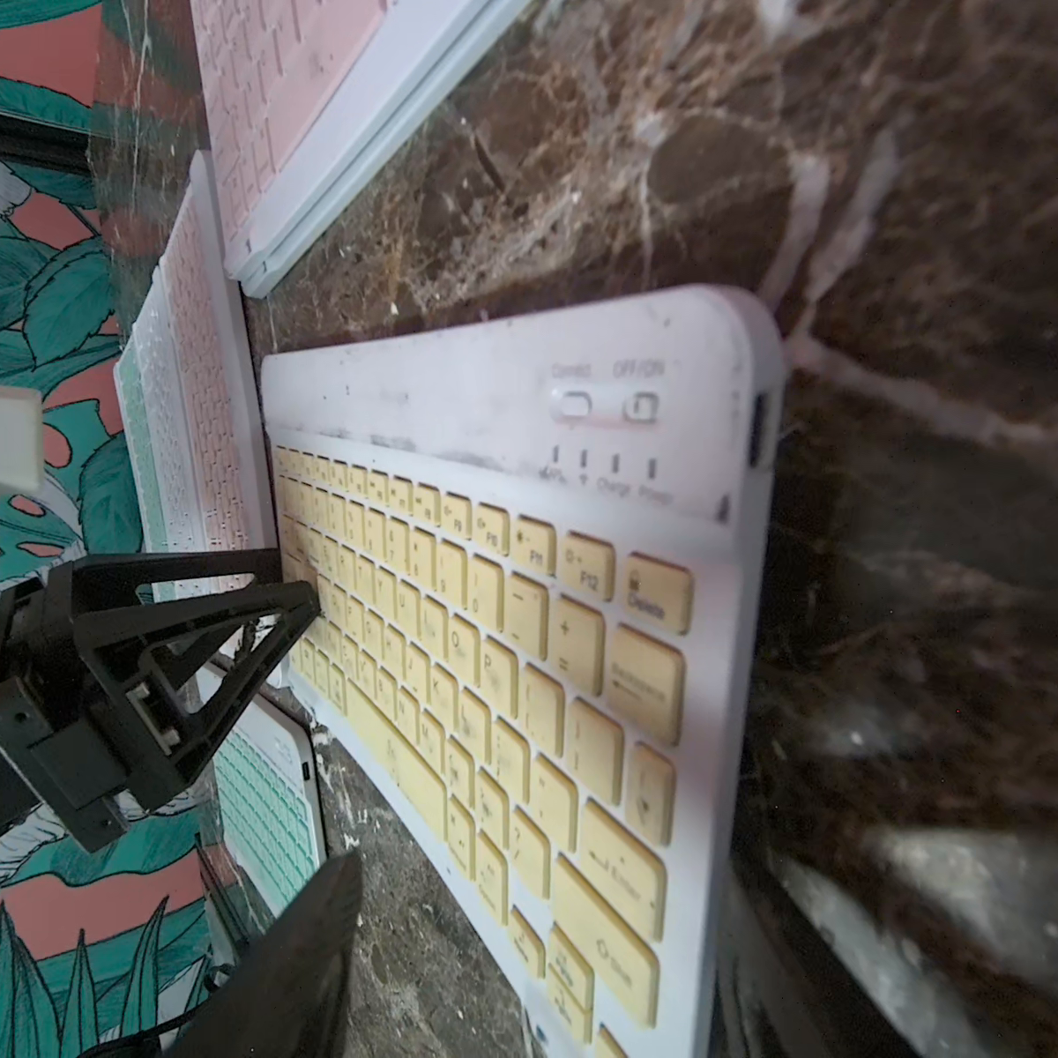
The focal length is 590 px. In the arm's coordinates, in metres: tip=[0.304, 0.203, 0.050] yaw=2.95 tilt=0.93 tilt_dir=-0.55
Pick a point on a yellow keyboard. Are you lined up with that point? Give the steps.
Yellow keyboard: pixel (524, 655)
Going straight down, the gripper lands at: (597, 845)
Offset right in the image ≈ -0.022 m
Offset up in the image ≈ 0.026 m
Image right, in the arm's axes = (cos(yaw), sin(yaw)) = (cos(2.95), sin(2.95)) = (-0.982, 0.190)
Image up, in the arm's axes = (-sin(yaw), cos(yaw)) = (-0.190, -0.982)
Move = offset right × image right + offset up × image up = -0.022 × (-0.982, 0.190) + 0.026 × (-0.190, -0.982) = (0.017, -0.030) m
Goal = tip + move = (0.304, 0.203) + (0.017, -0.030) = (0.321, 0.173) m
Length of the move = √(0.017² + (-0.030)²) = 0.034 m
Lined up (within 0.02 m)? 0.034 ≥ 0.02, so no
